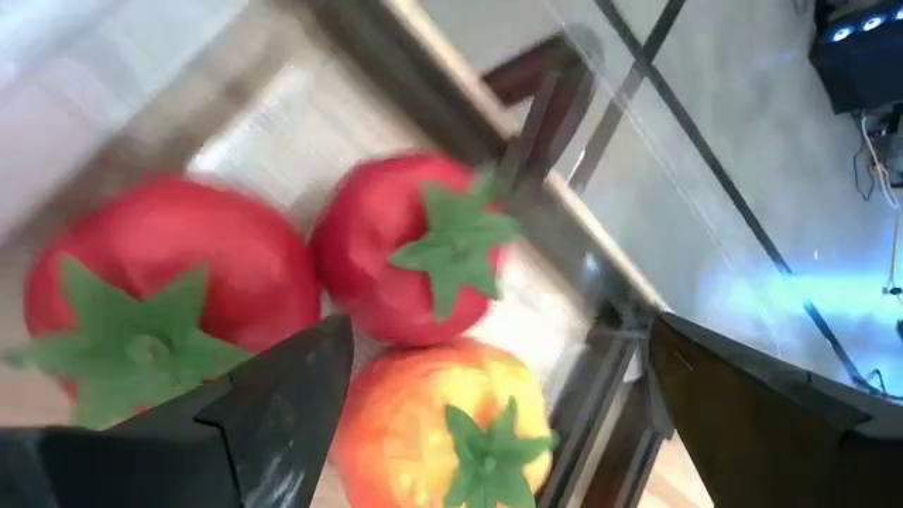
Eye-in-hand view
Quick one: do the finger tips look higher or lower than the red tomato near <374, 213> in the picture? Lower
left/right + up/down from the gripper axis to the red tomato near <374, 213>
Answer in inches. 1.3 inches left, then 0.9 inches up
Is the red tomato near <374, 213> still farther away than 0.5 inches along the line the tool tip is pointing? Yes
